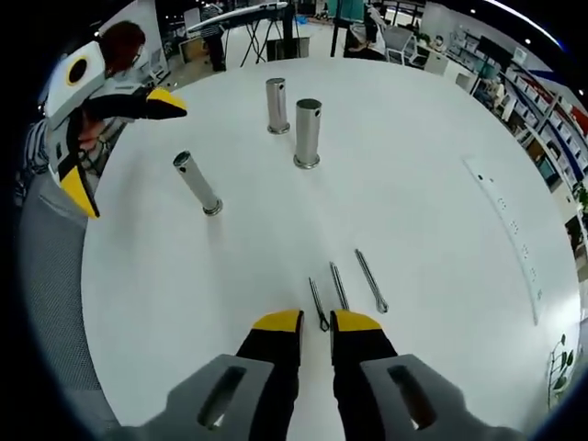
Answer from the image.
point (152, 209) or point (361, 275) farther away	Point (152, 209)
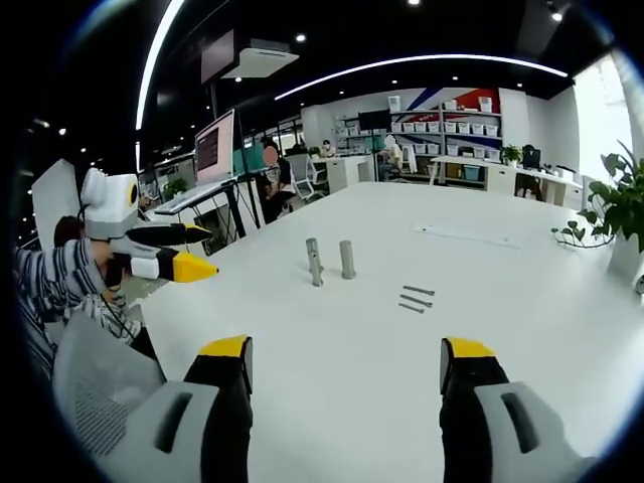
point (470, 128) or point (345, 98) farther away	Point (345, 98)
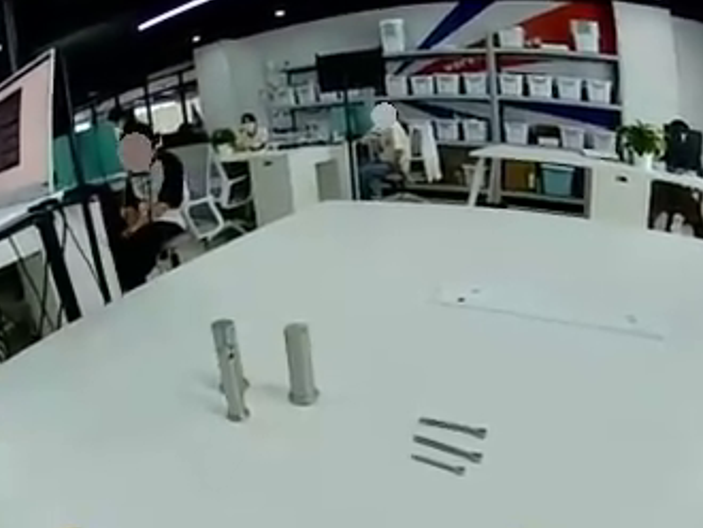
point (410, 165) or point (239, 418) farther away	Point (410, 165)
